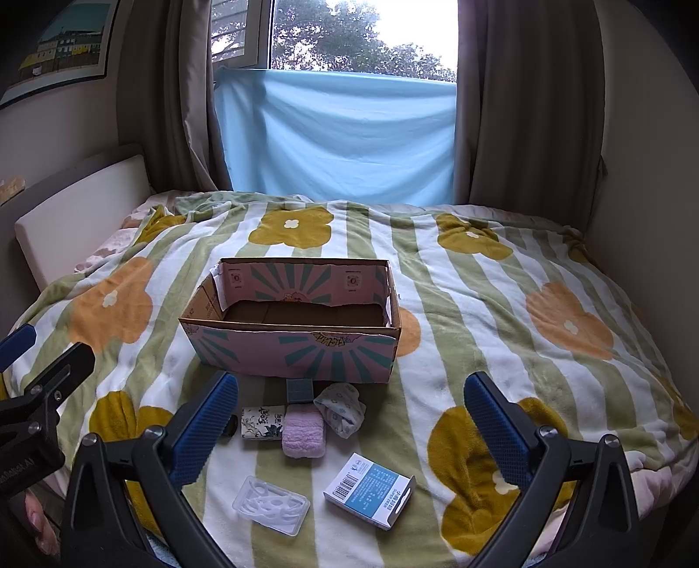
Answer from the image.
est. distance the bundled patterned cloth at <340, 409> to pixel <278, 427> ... 8.7 cm
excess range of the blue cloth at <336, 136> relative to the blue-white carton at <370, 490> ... 77.7 cm
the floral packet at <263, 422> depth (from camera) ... 31.8 cm
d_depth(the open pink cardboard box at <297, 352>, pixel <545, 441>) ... 29.5 cm
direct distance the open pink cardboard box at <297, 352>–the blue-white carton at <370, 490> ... 20.1 cm
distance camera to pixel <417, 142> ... 101.1 cm
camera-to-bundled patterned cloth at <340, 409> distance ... 31.7 cm
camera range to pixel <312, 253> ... 66.1 cm
